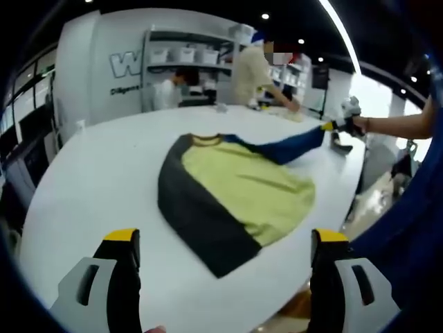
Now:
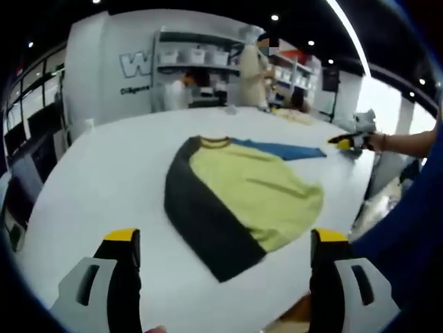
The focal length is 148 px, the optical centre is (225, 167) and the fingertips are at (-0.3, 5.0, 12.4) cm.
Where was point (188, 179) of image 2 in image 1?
[181, 176]
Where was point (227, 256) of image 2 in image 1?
[223, 252]
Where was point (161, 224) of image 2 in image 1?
[156, 222]
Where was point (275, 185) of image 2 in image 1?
[266, 181]
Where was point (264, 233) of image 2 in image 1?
[258, 227]
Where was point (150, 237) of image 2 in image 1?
[147, 235]
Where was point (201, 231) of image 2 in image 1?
[197, 227]
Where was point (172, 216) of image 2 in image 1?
[166, 213]
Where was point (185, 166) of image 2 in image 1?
[177, 164]
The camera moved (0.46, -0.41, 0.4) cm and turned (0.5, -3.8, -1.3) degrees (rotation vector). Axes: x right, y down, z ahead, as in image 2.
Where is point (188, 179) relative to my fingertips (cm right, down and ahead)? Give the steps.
Match in image 1: (181, 176)
Lens distortion: small
Without the rotation = (181, 176) rotated by (-0.5, 3.8, 1.3) degrees = (191, 176)
Parallax in x = 191 - 188 = 3 px, too small to triangulate
Depth by eye ≈ 33.0 cm
Right of the camera ≈ -8.4 cm
Down from the camera ≈ 2.8 cm
Offset = (right, down, depth) - fingertips = (-8.4, 2.8, 33.0) - (-0.3, 5.0, 12.4) = (-8.1, -2.2, 20.6) cm
Would closing now pinch that exact spot? no
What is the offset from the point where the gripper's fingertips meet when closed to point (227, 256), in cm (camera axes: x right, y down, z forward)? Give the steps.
Match in image 1: (223, 252)
Lens distortion: too large to triangulate
Depth by eye ≈ 19.8 cm
Right of the camera ≈ 0.3 cm
Down from the camera ≈ 13.8 cm
Offset = (right, down, depth) - fingertips = (0.3, 13.8, 19.8) - (-0.3, 5.0, 12.4) = (0.6, 8.8, 7.4) cm
Would closing now pinch that exact spot? no
